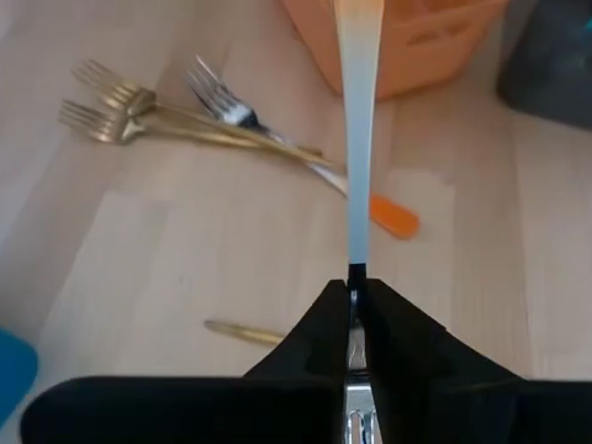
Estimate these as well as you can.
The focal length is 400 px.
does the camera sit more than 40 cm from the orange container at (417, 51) nope
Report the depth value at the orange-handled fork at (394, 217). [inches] Somewhere near 10.4 in.
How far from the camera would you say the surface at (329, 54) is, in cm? Its depth is about 29.6 cm.
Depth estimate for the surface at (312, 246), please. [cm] Looks like 25.7 cm.
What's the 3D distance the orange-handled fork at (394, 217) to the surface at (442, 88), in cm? Just about 13.3 cm.
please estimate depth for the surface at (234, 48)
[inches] Its depth is about 13.4 in.
